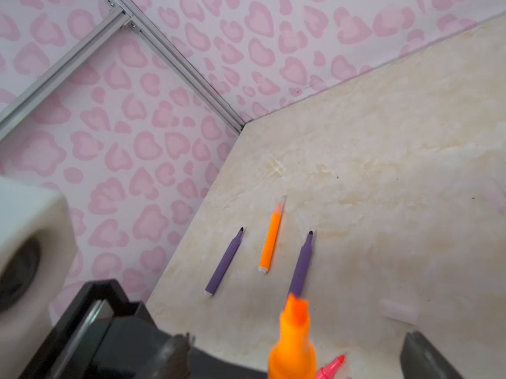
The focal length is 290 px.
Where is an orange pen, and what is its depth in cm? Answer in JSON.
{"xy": [280, 204], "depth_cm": 51.7}
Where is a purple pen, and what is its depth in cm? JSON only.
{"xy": [236, 240], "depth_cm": 53.2}
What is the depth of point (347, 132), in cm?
52.0
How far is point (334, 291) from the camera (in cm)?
35.2
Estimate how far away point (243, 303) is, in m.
0.440
